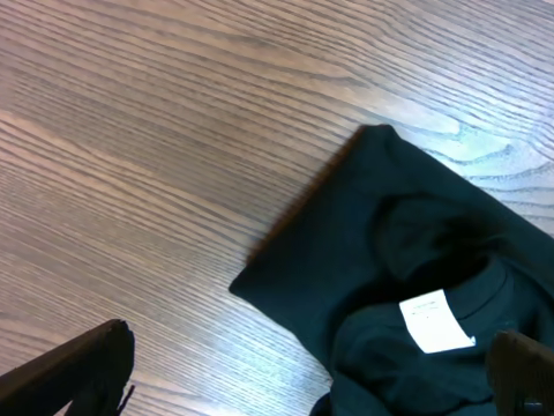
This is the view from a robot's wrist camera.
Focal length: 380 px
### Compare the depth of the point at (x=91, y=99) and the point at (x=381, y=157); which is closer to the camera? Tell me briefly.
The point at (x=381, y=157) is closer.

### depth from camera for the point at (x=181, y=292)
(Unit: cm) Tell me briefly.
30.9 cm, roughly.

### What's the as-the-crow-flies distance from the point at (x=248, y=135) to the point at (x=353, y=281), in cm? Tell me briefly.
Looks like 13.1 cm.

### What is the depth value of the point at (x=353, y=281), in cm? Tell me briefly.
Approximately 27.1 cm.

### Please compute the straight-line distance between the point at (x=224, y=249) and the point at (x=91, y=99). (Unit: cm) Tell me briefly.
Straight line: 14.9 cm.

### What's the depth to the point at (x=248, y=135), in cm? Tell me briefly.
I'd say 27.7 cm.

